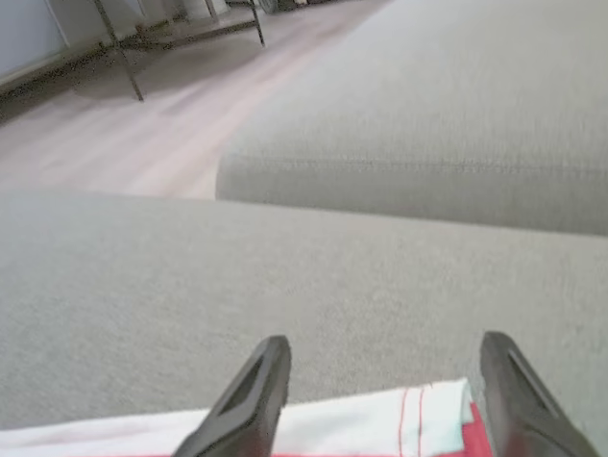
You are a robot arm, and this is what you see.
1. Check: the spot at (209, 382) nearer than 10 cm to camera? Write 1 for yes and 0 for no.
0
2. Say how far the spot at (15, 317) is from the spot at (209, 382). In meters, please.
I'd say 0.144 m.
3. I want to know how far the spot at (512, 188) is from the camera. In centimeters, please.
Somewhere near 39.0 cm.
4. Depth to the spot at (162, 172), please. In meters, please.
Estimated at 1.443 m.
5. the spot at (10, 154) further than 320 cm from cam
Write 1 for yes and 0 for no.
0
